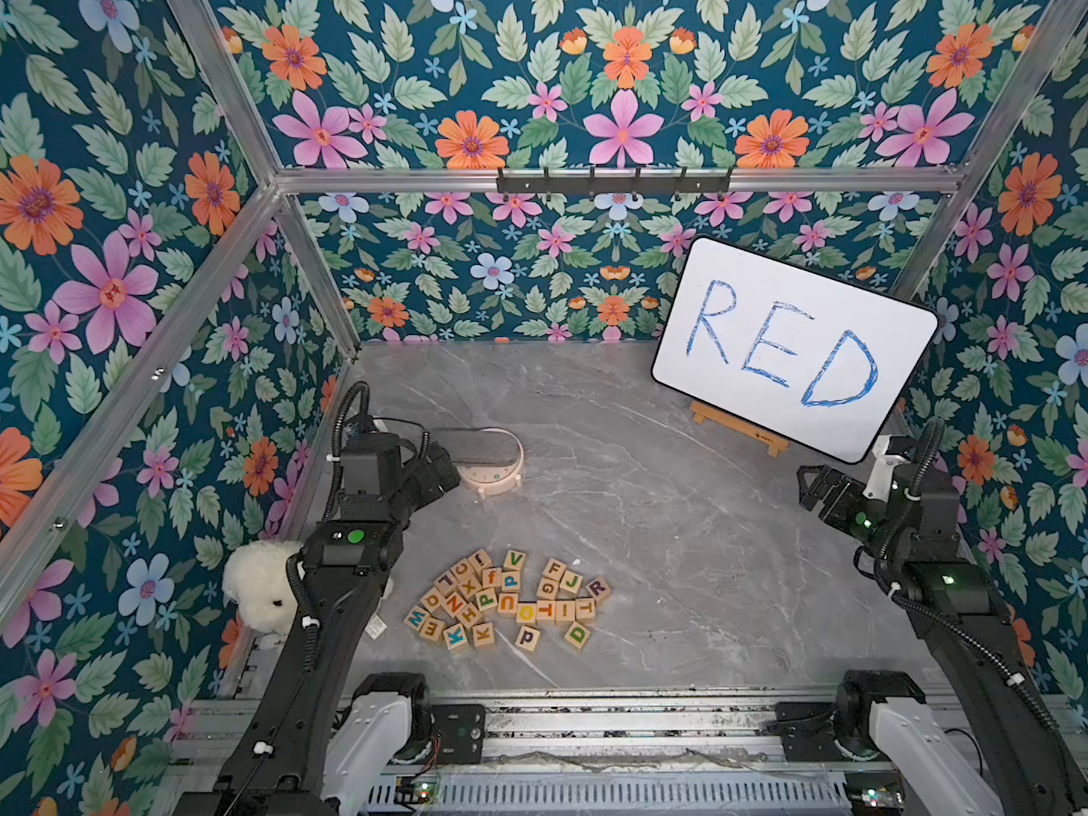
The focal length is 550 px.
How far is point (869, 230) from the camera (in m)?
1.052
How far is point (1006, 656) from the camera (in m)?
0.485
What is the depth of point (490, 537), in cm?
94.5
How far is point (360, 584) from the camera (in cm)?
51.3
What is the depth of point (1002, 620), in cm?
51.1
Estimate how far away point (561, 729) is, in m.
0.766
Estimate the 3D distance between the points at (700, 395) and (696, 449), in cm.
10.6
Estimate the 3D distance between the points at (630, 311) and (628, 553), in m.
0.526
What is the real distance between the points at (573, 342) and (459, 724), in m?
0.778
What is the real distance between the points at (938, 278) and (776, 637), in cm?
74.2
